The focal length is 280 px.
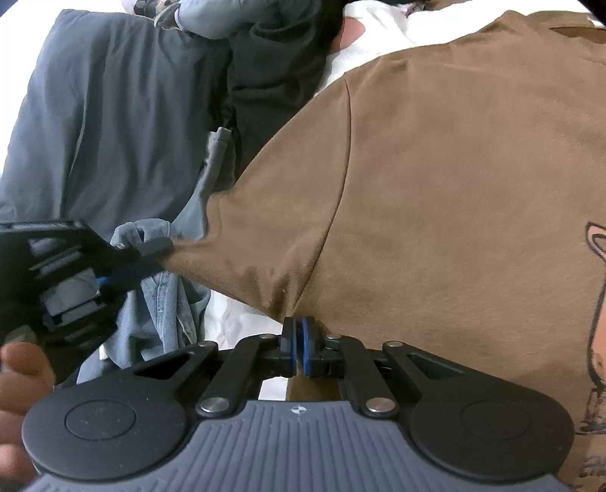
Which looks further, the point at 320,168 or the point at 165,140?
the point at 165,140

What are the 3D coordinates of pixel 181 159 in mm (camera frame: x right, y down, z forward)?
(-183, -152, 395)

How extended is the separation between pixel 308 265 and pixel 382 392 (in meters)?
0.128

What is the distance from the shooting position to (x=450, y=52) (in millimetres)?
175

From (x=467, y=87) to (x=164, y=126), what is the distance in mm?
400

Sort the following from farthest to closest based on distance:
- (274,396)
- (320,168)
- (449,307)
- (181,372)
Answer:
(320,168), (274,396), (449,307), (181,372)

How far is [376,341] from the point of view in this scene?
144mm

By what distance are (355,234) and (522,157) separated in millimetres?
117

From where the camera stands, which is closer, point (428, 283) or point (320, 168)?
point (428, 283)

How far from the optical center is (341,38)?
0.242 metres

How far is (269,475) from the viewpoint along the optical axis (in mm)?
39

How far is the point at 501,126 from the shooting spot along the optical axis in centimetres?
12.7

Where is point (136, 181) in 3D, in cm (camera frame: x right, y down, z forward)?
(-25.7, -12.0, 38.4)

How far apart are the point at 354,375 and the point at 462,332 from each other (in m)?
0.075

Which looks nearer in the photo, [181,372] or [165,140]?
[181,372]

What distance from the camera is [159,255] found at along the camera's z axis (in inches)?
7.23

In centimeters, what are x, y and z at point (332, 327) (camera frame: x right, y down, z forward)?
(1.9, 4.1, 16.3)

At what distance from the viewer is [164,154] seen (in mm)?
384

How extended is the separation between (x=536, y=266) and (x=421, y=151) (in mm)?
104

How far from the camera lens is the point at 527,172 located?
0.368 ft

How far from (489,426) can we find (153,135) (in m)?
0.477

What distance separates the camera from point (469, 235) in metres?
0.129

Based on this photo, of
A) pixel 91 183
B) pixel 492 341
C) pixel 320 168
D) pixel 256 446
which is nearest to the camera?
pixel 256 446
